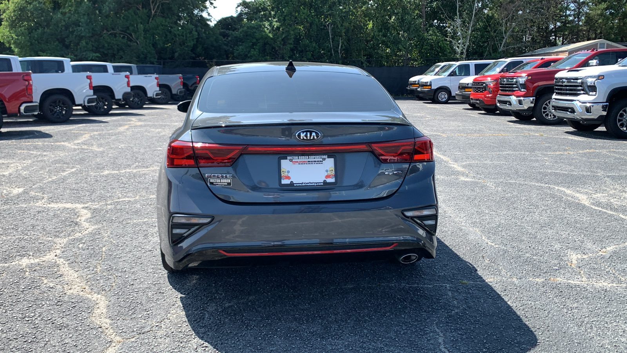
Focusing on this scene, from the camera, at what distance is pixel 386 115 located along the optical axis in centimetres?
356

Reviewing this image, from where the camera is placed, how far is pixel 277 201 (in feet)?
10.3

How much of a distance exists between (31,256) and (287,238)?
8.09 feet

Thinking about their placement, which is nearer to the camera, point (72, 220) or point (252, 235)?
point (252, 235)

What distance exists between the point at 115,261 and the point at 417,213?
8.01 feet

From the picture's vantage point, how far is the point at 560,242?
15.5 feet

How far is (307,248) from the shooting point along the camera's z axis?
125 inches

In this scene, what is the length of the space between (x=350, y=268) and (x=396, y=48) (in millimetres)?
34649

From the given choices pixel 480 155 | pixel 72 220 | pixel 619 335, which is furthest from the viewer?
pixel 480 155

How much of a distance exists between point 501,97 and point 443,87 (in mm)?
9086

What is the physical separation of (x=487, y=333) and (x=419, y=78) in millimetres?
23561

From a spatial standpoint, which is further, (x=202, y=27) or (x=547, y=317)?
(x=202, y=27)

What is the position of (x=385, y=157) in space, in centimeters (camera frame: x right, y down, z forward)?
(45, -11, 328)

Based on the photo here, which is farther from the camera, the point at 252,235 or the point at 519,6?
the point at 519,6

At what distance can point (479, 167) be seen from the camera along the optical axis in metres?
8.27

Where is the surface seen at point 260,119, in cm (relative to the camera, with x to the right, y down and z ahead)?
(-33, -35, 331)

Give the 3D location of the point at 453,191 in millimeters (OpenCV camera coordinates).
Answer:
(1757, 185, 6695)

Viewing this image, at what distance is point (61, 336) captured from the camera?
10.0 feet

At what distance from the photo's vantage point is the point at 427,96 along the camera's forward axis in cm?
2475

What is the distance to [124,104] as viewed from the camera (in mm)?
22516

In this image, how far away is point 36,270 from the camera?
13.2 ft

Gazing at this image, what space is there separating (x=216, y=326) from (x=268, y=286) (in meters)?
0.68

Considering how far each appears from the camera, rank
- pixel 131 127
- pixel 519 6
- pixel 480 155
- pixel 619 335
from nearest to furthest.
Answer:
pixel 619 335
pixel 480 155
pixel 131 127
pixel 519 6
